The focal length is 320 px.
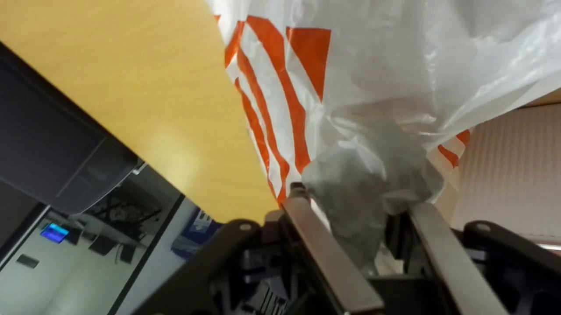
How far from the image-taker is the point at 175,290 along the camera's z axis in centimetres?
8.2

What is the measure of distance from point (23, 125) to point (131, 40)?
0.677 metres

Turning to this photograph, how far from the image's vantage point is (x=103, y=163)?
1034 millimetres

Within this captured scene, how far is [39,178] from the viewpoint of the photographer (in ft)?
3.192

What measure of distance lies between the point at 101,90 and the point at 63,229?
3.421 m

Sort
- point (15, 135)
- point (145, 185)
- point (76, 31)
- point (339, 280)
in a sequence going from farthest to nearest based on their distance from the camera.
point (145, 185), point (15, 135), point (76, 31), point (339, 280)

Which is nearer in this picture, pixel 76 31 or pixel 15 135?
pixel 76 31

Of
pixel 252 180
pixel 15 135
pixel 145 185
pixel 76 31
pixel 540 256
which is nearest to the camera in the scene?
pixel 540 256

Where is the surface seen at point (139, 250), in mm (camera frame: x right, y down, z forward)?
(-1543, 990, 3477)

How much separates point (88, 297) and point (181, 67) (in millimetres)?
3674

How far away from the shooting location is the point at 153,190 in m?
3.148

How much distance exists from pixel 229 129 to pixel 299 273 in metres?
0.489

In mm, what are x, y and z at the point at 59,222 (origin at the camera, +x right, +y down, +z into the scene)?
(-2305, 655, 3341)

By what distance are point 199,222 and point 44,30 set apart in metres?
2.399

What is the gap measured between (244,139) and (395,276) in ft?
1.637

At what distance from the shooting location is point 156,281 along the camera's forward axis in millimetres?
2751

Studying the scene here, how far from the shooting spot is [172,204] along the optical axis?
3251 mm

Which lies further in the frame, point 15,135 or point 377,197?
point 15,135

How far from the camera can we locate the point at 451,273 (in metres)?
0.087

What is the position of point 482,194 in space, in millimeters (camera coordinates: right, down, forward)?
(191, 33, 307)

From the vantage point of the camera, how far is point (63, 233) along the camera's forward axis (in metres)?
3.366

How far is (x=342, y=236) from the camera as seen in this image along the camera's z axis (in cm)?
13.2

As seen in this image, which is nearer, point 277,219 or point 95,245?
point 277,219
